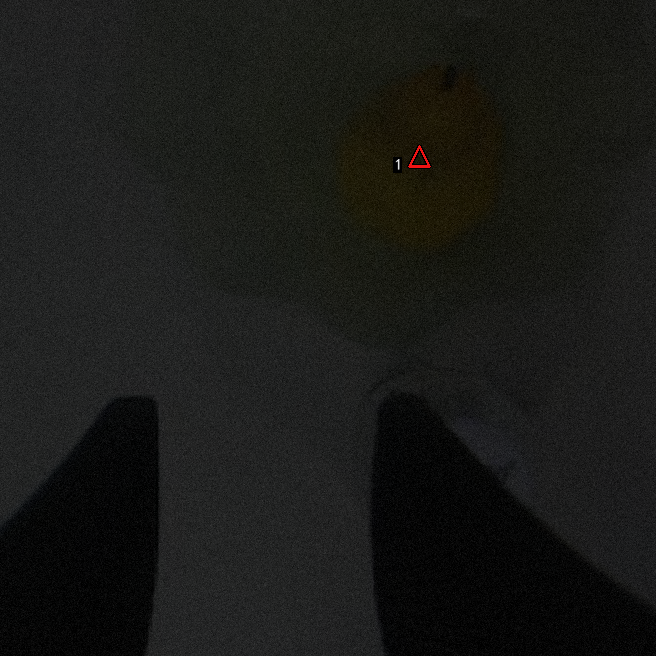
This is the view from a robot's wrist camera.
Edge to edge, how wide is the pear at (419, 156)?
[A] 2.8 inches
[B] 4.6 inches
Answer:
[A]
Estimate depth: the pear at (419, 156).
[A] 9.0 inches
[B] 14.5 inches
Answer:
[B]
